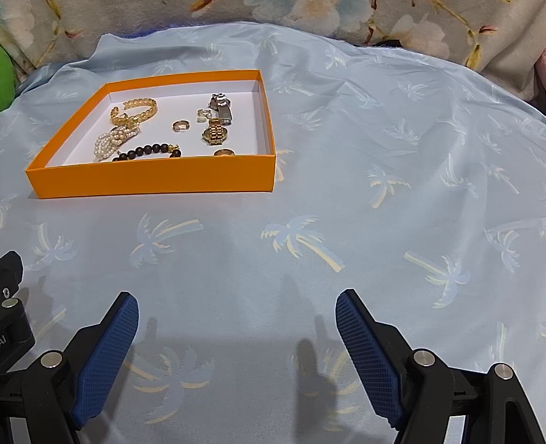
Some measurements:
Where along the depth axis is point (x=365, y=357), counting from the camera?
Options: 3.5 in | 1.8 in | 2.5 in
3.5 in
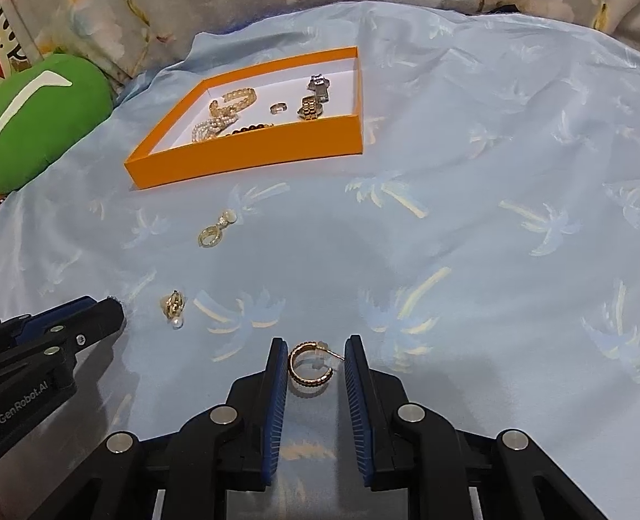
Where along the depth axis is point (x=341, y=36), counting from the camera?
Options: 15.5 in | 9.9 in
15.5 in
